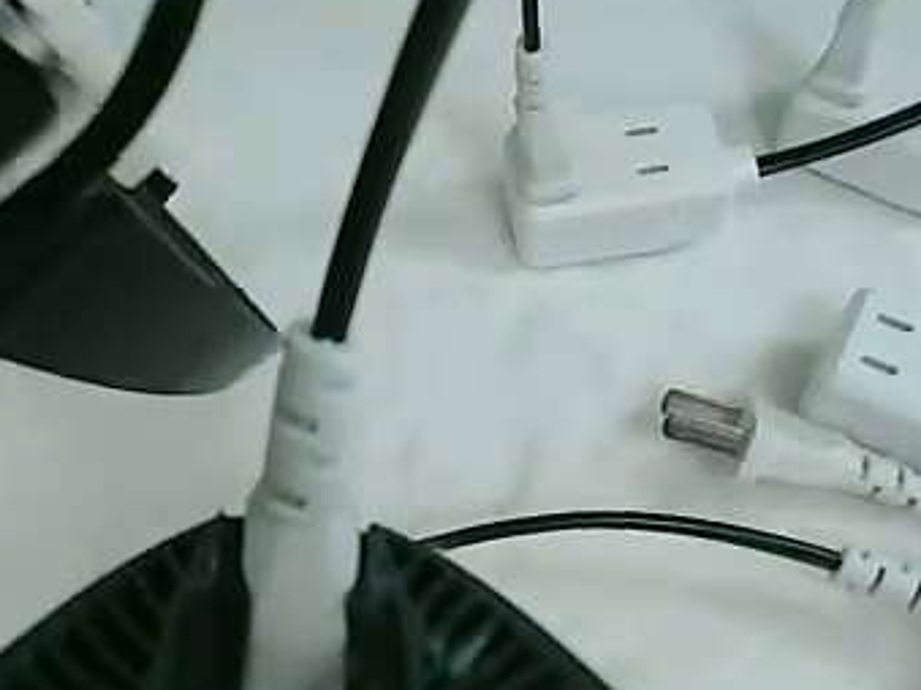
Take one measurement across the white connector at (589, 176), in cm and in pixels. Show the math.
Physical span ~ 5.4 cm
Endpoints: (507, 150), (721, 220)
Span in pixels = sqrt((721 - 507)**2 + (220 - 150)**2) = 225 px
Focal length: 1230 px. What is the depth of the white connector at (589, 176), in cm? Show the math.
Depth = focal length * physical span / span in pixels = 1230 * 5.4 / 225 = 29.5 cm
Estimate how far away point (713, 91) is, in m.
0.331
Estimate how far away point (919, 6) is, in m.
0.346
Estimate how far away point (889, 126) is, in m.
0.288
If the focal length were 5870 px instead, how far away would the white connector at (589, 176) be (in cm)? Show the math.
Depth = focal length * physical span / span in pixels = 5870 * 5.4 / 225 = 140.9 cm
